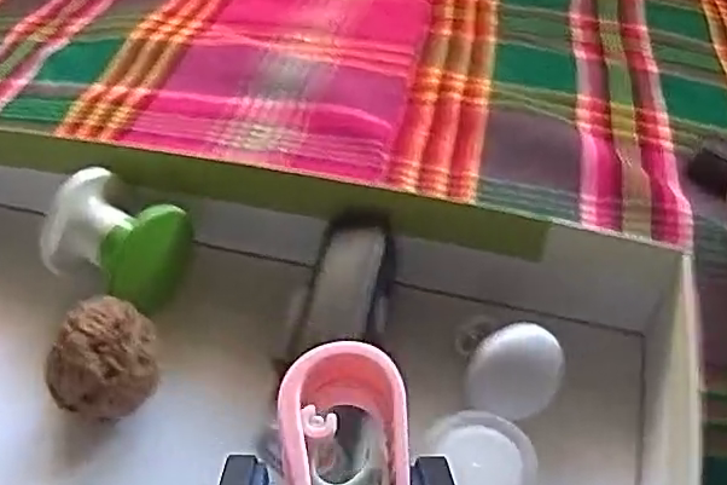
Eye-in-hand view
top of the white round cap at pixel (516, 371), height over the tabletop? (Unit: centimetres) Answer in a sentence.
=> Measured up from the tabletop, the highest point of the white round cap at pixel (516, 371) is at 2.6 centimeters.
